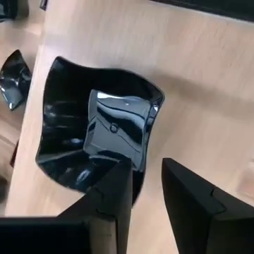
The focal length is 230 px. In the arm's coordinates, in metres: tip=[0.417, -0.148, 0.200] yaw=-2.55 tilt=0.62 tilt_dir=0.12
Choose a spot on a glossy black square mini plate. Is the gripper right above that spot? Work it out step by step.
Glossy black square mini plate: pixel (102, 134)
Where the gripper would land: (184, 148)
Error right in the image ≈ -0.047 m
Error up in the image ≈ 0.010 m
Image right, in the arm's axes = (cos(yaw), sin(yaw)) = (cos(-2.55), sin(-2.55)) = (-0.830, -0.558)
Image up, in the arm's axes = (-sin(yaw), cos(yaw)) = (0.558, -0.830)
Move = error right × image right + error up × image up = -0.047 × (-0.830, -0.558) + 0.010 × (0.558, -0.830) = (0.045, 0.018) m
Target = tip + move = (0.417, -0.148) + (0.045, 0.018) = (0.462, -0.130) m
Length of the move = √(0.045² + 0.018²) = 0.048 m
Lined up (within 0.02 m)? 0.048 ≥ 0.02, so no
